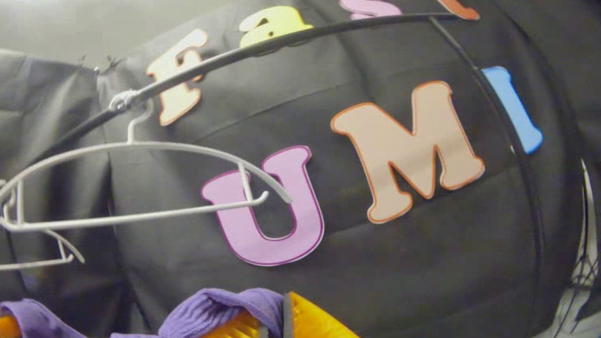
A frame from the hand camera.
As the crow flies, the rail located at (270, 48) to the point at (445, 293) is 65.6cm.
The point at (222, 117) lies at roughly 65.9cm from the camera.
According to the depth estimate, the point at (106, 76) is 81.3cm from the camera.
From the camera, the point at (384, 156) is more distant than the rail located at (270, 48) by 26.6cm.
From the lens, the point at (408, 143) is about 55.1cm away.
